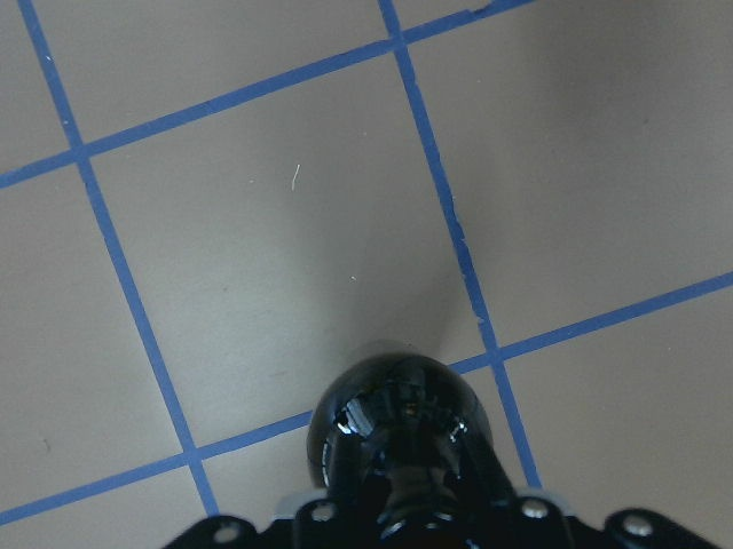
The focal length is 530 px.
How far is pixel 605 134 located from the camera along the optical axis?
1.248ft

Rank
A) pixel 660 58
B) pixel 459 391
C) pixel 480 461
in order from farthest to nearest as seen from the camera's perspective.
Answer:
pixel 660 58 > pixel 459 391 > pixel 480 461

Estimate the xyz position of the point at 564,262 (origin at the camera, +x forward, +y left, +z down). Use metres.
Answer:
(0.389, -0.141, -0.008)

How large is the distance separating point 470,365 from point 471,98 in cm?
19.5

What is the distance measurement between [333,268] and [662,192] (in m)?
0.25

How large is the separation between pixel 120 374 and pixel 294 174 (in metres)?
0.20

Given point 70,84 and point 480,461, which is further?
point 70,84

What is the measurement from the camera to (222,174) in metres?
0.38

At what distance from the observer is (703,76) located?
0.38 metres

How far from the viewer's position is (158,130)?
379 millimetres

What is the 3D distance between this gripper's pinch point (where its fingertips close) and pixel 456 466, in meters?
0.01

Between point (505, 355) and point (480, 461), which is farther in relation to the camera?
point (505, 355)

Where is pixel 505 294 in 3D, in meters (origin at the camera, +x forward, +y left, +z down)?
(0.392, -0.099, 0.016)

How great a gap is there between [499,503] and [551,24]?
355 millimetres

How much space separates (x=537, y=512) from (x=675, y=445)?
0.36 m

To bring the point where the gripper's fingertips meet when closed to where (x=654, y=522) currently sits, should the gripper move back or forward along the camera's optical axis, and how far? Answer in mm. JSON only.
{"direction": "back", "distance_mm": 56}

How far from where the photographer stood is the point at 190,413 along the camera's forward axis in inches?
15.76

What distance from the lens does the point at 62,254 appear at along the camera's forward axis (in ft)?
1.27

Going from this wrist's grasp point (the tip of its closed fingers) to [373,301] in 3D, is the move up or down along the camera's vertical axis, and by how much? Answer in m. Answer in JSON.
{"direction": "up", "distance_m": 0.038}

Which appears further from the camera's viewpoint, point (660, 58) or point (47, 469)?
point (47, 469)

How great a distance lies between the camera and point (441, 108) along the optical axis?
37.8 centimetres

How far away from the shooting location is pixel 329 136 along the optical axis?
14.96 inches

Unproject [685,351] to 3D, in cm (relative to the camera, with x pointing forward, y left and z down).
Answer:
(39.6, -23.5, 5.9)

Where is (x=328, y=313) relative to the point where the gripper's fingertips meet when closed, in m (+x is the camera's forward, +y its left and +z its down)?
(0.232, 0.044, -0.028)

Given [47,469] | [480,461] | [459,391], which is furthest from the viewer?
[47,469]

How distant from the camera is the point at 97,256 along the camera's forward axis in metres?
0.39

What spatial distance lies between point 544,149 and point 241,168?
8.62 inches
